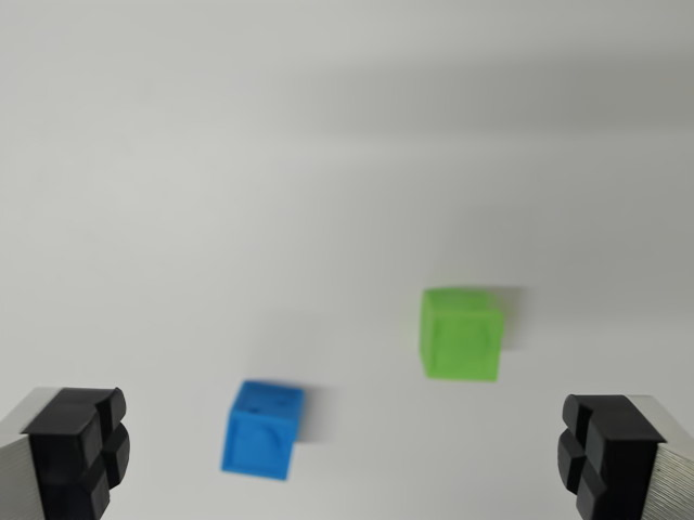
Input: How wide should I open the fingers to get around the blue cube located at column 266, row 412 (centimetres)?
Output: 5.4 cm
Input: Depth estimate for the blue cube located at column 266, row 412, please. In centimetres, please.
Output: 43.9 cm
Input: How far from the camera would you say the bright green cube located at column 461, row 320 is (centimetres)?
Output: 41.2 cm
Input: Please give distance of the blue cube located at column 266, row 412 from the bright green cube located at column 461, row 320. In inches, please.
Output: 6.7 in
